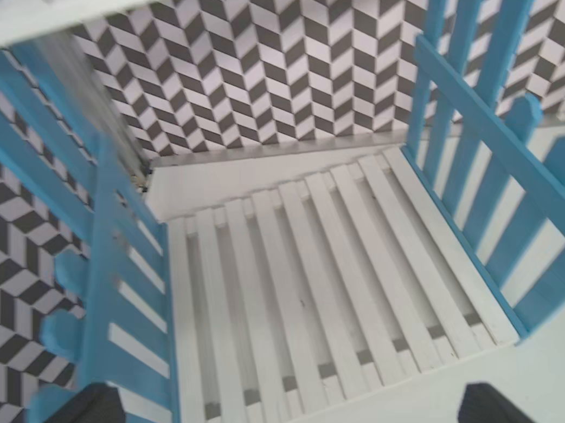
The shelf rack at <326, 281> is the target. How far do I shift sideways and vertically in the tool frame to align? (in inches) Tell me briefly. You'd move 2.5 inches to the right and 6.1 inches down.
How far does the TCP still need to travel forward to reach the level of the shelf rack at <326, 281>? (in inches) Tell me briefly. Roughly 8.2 inches.
